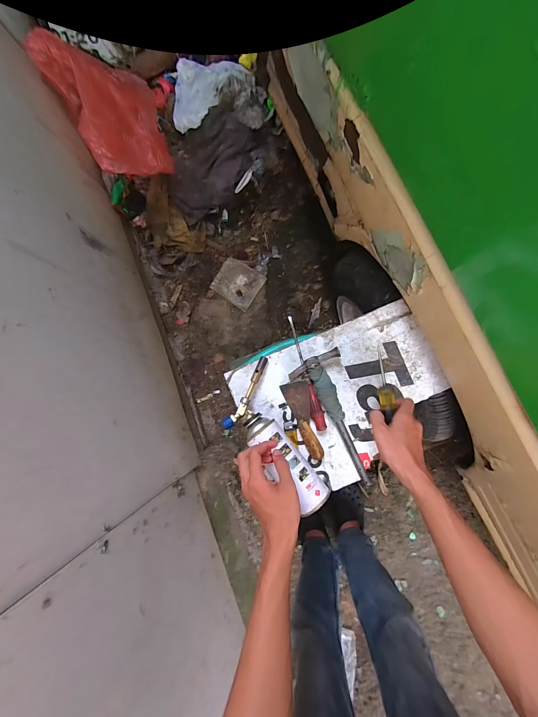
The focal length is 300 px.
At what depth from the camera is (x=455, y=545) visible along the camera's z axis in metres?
0.363

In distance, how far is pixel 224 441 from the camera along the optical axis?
1.058 metres

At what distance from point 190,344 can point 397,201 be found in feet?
2.719

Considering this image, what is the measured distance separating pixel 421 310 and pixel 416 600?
3.401ft

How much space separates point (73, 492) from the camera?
446mm

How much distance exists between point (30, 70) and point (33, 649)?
3.912 ft

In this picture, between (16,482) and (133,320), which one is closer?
(16,482)

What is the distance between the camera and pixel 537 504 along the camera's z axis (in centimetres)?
41.2

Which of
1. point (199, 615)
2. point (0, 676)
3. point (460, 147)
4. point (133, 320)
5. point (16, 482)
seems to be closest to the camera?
point (0, 676)

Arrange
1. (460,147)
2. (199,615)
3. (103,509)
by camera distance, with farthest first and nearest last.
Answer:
(199,615), (460,147), (103,509)

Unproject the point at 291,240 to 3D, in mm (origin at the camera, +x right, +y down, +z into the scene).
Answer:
(79, -421, 1066)

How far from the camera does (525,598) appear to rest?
30.9cm

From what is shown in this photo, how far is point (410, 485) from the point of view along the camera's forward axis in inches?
16.54

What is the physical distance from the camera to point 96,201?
853mm

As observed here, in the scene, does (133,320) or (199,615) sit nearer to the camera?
(199,615)

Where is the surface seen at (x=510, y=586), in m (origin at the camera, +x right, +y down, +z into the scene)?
(0.255, 0.241, 0.315)

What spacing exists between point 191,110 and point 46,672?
3.991 feet

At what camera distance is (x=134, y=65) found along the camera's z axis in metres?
0.924

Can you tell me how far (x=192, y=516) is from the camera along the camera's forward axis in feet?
2.397

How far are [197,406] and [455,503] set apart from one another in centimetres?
94.0

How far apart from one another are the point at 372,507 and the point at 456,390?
27.40 inches

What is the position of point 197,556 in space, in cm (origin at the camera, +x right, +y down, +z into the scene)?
(-16.6, 46.3, 69.7)

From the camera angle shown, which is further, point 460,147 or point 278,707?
point 460,147
